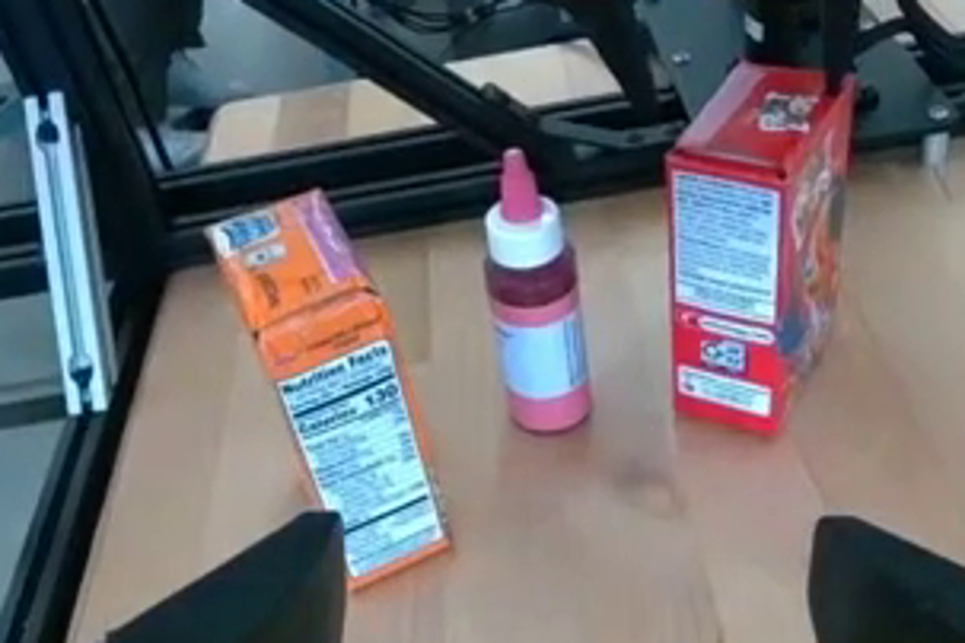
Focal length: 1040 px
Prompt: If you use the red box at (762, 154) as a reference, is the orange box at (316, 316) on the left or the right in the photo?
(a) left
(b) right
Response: a

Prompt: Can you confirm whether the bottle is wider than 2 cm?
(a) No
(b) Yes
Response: b

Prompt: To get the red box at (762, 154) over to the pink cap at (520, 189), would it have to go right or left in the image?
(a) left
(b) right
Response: a

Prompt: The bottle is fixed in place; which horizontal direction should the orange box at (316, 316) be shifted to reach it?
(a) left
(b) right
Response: b

